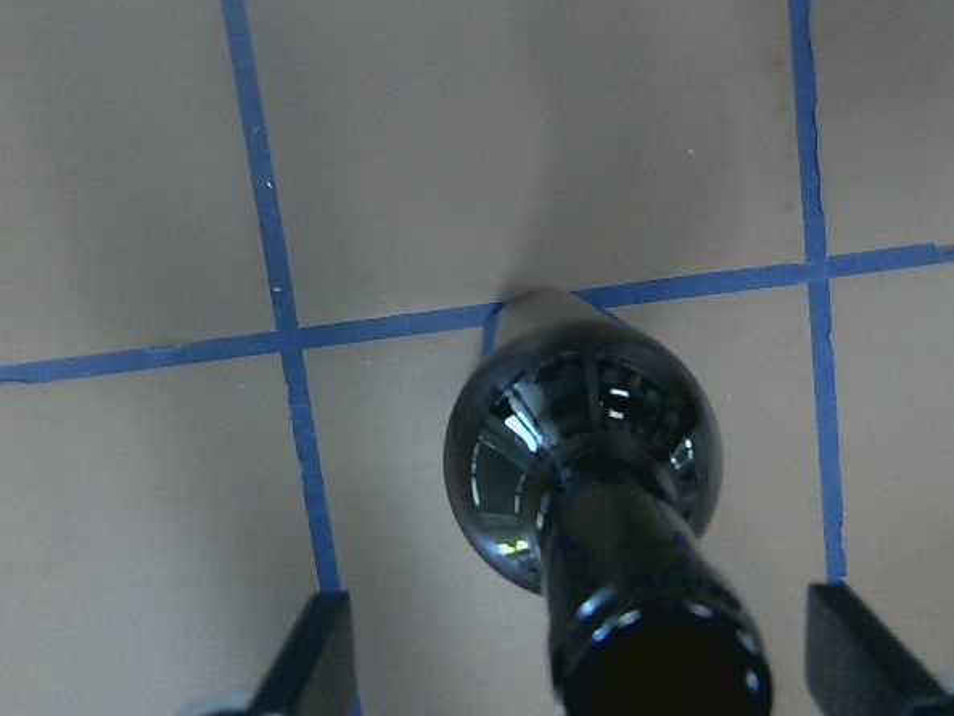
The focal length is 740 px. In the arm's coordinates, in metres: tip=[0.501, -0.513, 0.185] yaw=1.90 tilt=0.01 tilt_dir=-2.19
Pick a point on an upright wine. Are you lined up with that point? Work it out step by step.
Upright wine: at (578, 443)
Where the gripper would land: (548, 421)
Error right in the picture ≈ 0.002 m
Error up in the picture ≈ 0.032 m (measured in the arm's xy plane; from this camera angle, the point appears below the landing spot)
Picture right, in the arm's axes = (cos(yaw), sin(yaw)) = (cos(1.90), sin(1.90)) = (-0.323, 0.946)
Picture up, in the arm's axes = (-sin(yaw), cos(yaw)) = (-0.946, -0.323)
Move = error right × picture right + error up × picture up = 0.002 × (-0.323, 0.946) + 0.032 × (-0.946, -0.323) = (-0.031, -0.008) m
Goal = tip + move = (0.501, -0.513) + (-0.031, -0.008) = (0.470, -0.521) m
Distance to move = √((-0.031)² + (-0.008)²) = 0.032 m
Lined up (within 0.02 m)? 0.032 ≥ 0.02, so no
